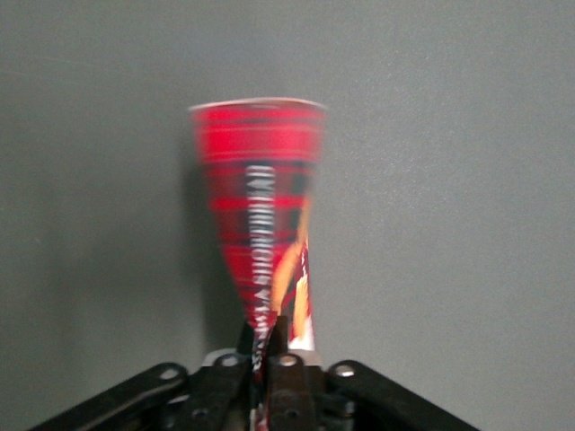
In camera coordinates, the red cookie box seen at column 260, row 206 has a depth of 152 millimetres.
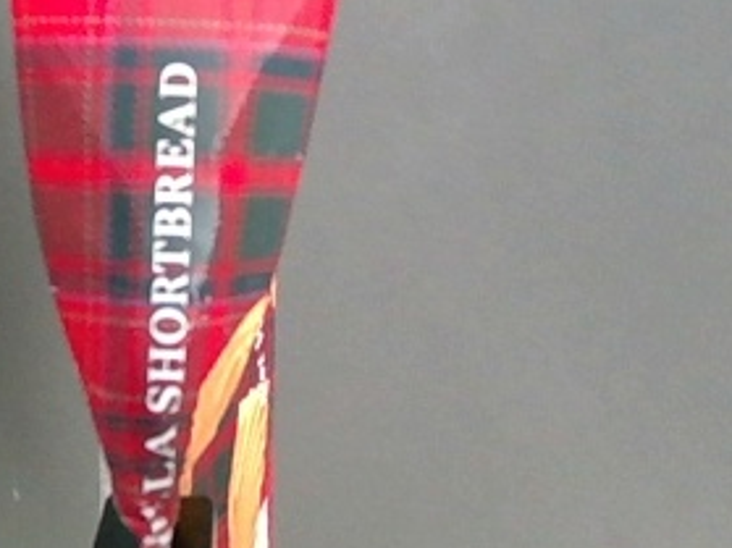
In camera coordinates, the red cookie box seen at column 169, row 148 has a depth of 114 millimetres.
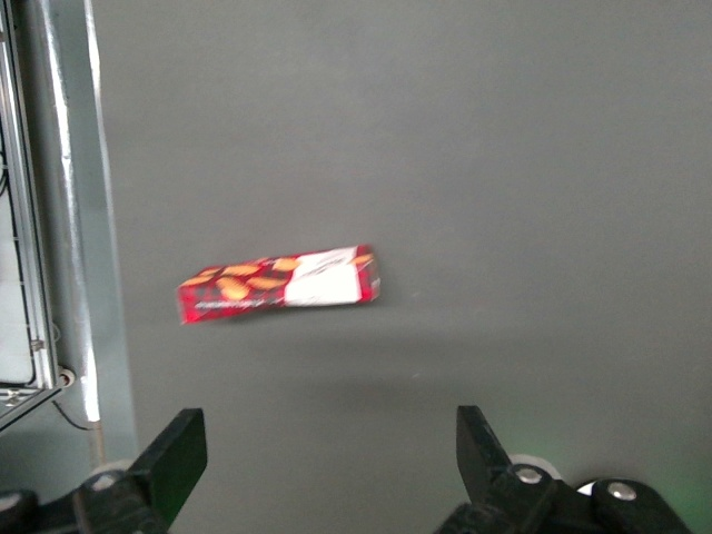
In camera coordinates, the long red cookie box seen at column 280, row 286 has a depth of 470 millimetres.
